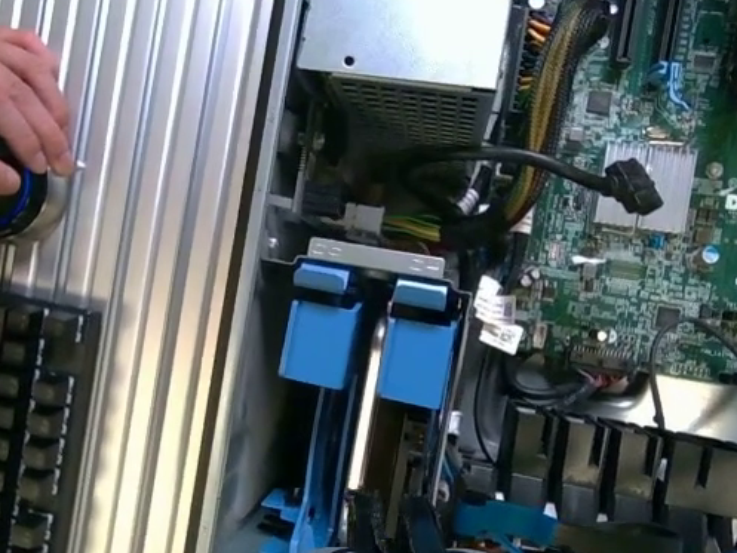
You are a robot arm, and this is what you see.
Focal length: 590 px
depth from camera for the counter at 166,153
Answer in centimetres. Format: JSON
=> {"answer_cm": 37.1}
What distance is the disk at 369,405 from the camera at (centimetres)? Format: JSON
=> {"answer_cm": 19.3}
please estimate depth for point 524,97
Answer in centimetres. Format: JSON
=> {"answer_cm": 29.1}
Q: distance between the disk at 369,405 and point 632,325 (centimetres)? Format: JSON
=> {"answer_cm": 18.2}
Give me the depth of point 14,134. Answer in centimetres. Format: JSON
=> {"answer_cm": 32.6}
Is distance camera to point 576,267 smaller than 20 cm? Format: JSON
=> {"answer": false}
